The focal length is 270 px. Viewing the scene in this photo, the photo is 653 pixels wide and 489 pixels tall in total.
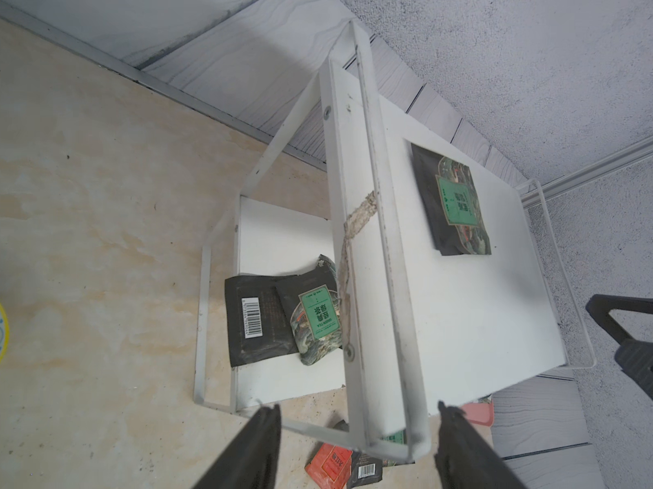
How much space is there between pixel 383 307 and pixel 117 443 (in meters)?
0.35

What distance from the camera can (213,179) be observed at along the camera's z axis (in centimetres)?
46.8

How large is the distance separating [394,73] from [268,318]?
0.42 metres

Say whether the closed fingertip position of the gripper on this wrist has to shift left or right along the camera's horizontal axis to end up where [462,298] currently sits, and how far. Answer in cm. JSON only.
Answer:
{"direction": "right", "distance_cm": 8.4}

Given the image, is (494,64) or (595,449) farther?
(595,449)

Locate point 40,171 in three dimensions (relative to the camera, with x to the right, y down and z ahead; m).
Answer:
(-0.327, -0.077, 0.353)

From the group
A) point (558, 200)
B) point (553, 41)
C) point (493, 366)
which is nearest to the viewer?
point (493, 366)

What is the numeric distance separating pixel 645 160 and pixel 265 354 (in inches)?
35.54

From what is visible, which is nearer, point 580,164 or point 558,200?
point 580,164

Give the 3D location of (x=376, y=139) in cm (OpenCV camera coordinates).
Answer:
(2.5, -4.7, 13.3)

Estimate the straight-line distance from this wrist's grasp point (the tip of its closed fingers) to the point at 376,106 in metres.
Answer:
0.13

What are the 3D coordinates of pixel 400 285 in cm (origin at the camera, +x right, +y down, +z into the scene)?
(3.1, 1.6, 11.1)

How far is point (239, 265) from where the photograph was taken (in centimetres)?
28.1

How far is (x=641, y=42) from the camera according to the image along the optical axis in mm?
403

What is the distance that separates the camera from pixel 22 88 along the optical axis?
0.37 meters

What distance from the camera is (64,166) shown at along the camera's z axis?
1.203 feet

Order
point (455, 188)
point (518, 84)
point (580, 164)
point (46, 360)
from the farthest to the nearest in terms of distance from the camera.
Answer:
1. point (580, 164)
2. point (518, 84)
3. point (46, 360)
4. point (455, 188)

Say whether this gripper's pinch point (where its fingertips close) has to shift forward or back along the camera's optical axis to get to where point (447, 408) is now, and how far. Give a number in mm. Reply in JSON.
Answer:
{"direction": "back", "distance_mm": 17}

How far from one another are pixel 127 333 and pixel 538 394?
88.6 cm

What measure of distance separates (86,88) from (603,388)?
3.561ft

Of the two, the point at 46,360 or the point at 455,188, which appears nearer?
the point at 455,188

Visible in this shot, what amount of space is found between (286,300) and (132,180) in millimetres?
284

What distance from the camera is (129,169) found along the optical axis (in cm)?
40.4

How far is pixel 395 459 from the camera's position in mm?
99

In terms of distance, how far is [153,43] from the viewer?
41.2 cm

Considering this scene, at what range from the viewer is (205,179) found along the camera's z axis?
1.511ft

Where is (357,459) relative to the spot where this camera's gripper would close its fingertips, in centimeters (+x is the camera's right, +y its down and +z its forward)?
(4.4, 28.5, 35.0)
